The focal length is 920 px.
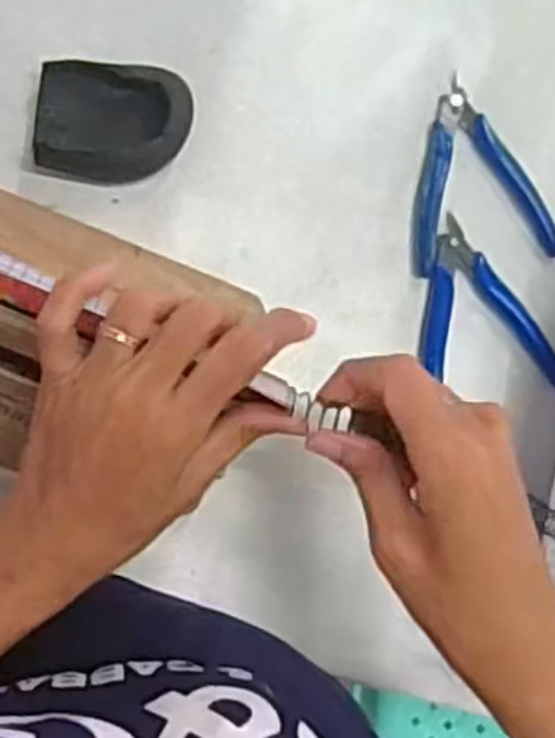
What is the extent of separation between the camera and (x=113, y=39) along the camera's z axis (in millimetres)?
520

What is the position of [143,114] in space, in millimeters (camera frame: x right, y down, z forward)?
(-74, -140, 502)

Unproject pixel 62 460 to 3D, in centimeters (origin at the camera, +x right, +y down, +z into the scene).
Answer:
(-8.6, 3.6, 36.3)

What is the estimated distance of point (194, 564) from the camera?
0.517 m

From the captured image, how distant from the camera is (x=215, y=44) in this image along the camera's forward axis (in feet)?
1.753

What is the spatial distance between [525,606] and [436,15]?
1.193 feet

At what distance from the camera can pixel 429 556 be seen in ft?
1.172

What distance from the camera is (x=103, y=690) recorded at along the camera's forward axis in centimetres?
37.4

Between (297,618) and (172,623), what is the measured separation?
0.124 m

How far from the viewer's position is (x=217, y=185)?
53.7 cm

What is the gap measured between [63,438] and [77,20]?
0.275m

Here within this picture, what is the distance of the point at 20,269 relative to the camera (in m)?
0.361

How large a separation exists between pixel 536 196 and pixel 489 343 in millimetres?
93

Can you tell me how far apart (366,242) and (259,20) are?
5.69 inches

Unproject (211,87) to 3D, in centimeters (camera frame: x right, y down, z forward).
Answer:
(-4.0, -16.4, 53.4)

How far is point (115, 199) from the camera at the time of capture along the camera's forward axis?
0.523 m

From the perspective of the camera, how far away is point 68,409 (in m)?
0.362

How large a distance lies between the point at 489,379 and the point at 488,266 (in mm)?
67
